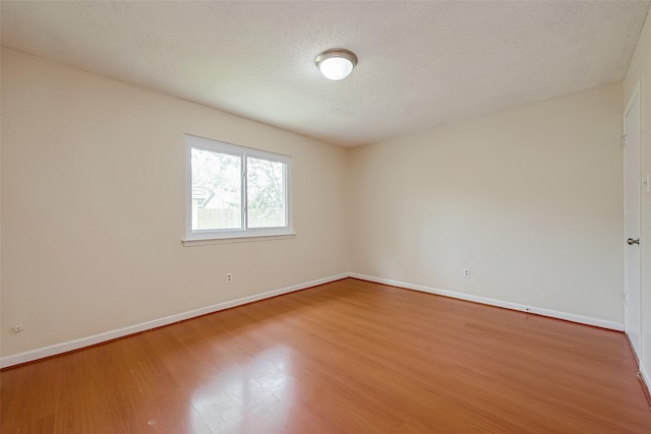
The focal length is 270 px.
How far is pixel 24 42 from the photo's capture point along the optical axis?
2.08m

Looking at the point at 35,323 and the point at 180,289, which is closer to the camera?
the point at 35,323

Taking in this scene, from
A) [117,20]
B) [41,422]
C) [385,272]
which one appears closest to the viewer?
[41,422]

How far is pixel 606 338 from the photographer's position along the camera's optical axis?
2.54 m

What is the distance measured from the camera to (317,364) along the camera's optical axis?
216 cm

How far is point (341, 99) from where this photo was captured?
3113 millimetres

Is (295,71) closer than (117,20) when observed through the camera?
No

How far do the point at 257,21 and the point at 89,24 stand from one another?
1208 mm

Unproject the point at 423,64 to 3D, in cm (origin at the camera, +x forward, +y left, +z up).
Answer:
(241, -89, 138)

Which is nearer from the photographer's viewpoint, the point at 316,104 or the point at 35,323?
the point at 35,323

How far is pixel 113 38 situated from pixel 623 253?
4.98 m

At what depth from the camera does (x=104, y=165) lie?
2.57m

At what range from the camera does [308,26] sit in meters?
1.93

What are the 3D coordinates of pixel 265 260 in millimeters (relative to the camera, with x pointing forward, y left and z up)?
(3936, 880, -646)

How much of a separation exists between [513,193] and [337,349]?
2877mm

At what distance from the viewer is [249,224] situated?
3.82 m

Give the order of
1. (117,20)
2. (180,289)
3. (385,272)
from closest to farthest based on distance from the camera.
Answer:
(117,20), (180,289), (385,272)

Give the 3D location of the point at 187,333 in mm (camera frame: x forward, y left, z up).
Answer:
(2746, 1421, -1206)

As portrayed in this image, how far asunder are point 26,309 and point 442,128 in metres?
5.05

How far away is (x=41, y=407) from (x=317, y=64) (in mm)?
3153

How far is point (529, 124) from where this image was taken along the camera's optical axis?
10.6 feet

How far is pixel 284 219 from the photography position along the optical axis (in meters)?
4.29

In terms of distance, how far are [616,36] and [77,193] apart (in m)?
4.65
